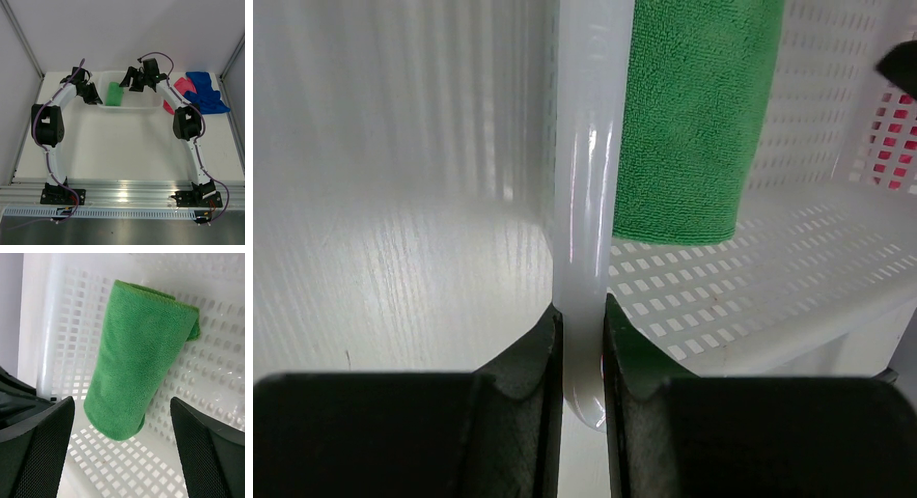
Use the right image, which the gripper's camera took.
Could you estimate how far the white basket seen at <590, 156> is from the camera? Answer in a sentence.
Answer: The depth is 9.4 cm.
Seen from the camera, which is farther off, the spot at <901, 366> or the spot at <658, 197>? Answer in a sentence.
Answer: That's the spot at <901, 366>.
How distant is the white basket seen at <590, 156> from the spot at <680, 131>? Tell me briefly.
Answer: Around 7.0 cm, point to point.
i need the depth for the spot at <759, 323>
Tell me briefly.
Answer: 19.5 cm.
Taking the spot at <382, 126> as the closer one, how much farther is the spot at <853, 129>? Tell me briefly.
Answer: Estimated 16.7 cm.
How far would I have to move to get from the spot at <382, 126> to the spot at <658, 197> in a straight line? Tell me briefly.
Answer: 11.3 cm
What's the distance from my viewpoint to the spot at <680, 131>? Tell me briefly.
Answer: 15.1 cm or so.
